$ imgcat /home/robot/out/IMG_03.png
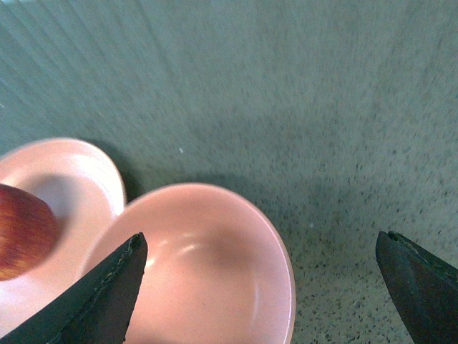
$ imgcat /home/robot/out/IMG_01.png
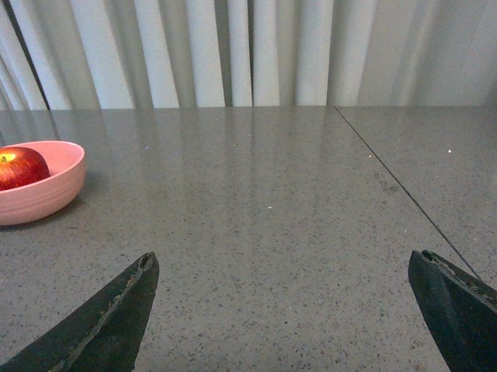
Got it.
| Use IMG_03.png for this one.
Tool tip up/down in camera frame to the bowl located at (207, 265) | down |
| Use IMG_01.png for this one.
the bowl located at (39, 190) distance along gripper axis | 7.1 inches |
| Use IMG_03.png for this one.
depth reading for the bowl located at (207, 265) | 8.5 inches |
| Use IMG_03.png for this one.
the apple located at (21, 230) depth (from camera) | 8.5 inches |
